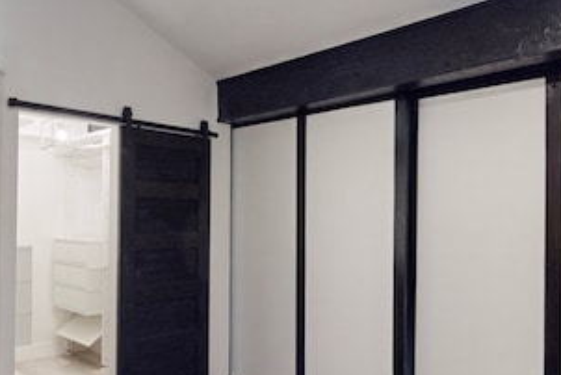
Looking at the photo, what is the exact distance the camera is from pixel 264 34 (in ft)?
11.3

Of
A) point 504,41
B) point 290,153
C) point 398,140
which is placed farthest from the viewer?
point 290,153

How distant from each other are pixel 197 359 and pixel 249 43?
7.75ft

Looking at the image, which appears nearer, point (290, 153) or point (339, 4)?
point (339, 4)

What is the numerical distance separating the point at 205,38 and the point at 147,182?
3.57ft

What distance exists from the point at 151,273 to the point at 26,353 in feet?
8.07

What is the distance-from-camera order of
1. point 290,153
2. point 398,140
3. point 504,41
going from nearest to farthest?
point 504,41 → point 398,140 → point 290,153

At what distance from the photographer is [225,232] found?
4.20 m

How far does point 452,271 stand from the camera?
3.01 meters

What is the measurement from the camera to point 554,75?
2.69m

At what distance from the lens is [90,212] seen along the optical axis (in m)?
5.63

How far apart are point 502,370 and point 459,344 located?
0.27 m

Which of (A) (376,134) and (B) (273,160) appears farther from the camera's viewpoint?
(B) (273,160)

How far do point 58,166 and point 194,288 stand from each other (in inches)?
101

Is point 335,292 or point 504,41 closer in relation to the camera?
point 504,41

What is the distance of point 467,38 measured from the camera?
8.95 feet

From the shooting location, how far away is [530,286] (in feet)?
8.91

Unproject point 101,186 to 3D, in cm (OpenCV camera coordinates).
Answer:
(-194, 0, 568)

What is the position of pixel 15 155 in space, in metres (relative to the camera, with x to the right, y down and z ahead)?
(-1.55, -0.18, 3.09)

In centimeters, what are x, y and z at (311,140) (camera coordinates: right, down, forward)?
(23, -33, 376)

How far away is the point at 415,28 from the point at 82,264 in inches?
144

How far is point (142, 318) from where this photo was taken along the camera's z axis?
3.59 m

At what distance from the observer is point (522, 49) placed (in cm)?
253
